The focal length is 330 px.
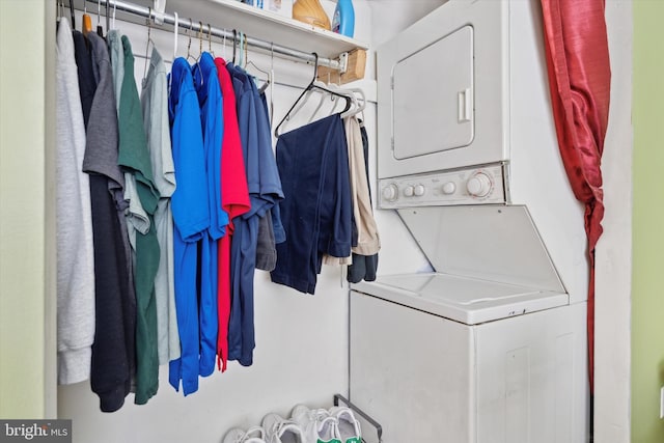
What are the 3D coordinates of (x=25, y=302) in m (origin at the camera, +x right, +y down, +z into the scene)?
(-0.47, 0.12, 0.51)

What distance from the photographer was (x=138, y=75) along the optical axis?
1.40m

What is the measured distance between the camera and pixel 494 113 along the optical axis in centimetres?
130

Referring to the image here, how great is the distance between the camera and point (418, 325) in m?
1.45

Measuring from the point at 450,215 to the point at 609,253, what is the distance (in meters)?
0.70

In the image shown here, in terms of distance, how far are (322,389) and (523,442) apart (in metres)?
1.01

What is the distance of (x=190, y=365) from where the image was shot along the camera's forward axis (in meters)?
1.01

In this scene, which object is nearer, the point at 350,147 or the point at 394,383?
the point at 350,147

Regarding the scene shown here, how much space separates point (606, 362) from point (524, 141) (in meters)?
1.10

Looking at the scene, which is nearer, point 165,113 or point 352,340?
point 165,113

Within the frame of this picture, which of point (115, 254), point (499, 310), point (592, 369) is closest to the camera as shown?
point (115, 254)

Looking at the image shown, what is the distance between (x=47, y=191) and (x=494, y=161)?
53.4 inches

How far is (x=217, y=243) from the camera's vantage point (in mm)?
1056

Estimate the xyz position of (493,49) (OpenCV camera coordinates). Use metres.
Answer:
(0.63, -0.67, 1.30)

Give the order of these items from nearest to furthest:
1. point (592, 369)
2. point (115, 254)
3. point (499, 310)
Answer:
point (115, 254) < point (499, 310) < point (592, 369)

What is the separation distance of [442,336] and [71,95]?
1.43 m

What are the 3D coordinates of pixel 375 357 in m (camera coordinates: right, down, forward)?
(0.23, 0.71, 1.74)

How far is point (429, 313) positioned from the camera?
1410 mm

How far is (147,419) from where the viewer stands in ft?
4.90

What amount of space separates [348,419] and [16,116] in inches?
72.6

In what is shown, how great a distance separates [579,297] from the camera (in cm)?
156

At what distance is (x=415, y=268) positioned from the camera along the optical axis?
6.89ft
